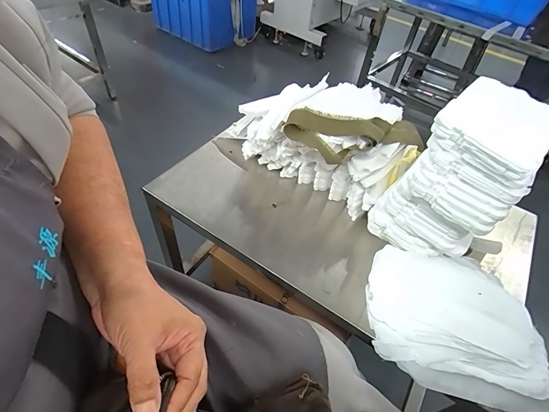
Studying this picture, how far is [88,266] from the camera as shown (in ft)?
0.918

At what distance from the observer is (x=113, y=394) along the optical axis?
0.810 feet

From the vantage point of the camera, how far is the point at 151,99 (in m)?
1.870

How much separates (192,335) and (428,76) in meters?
2.099

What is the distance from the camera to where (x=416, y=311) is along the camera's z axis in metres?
0.506

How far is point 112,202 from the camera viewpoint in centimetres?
30.9

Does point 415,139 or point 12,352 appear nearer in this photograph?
point 12,352

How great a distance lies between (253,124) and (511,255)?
0.585 m

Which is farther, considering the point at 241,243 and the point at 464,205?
the point at 241,243

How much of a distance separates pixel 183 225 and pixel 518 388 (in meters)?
0.880

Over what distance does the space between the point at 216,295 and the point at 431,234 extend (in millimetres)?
352

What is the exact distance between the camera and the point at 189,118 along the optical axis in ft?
5.910

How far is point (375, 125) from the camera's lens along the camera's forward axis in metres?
0.598

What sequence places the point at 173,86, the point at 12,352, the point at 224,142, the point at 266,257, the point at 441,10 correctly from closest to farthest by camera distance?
the point at 12,352
the point at 266,257
the point at 224,142
the point at 441,10
the point at 173,86

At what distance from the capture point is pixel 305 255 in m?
0.599

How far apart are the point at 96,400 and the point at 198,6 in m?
2.105

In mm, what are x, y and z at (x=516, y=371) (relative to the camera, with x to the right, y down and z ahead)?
(331, 227, 447)

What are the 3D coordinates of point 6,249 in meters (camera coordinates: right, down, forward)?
(-0.146, 0.024, 0.178)

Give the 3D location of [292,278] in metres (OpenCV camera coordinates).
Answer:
(0.031, 0.124, 0.558)

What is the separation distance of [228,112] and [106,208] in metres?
1.541

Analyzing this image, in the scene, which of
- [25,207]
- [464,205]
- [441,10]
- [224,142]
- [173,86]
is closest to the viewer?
[25,207]

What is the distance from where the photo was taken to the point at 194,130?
1.777 m

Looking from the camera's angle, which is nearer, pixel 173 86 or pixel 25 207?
pixel 25 207
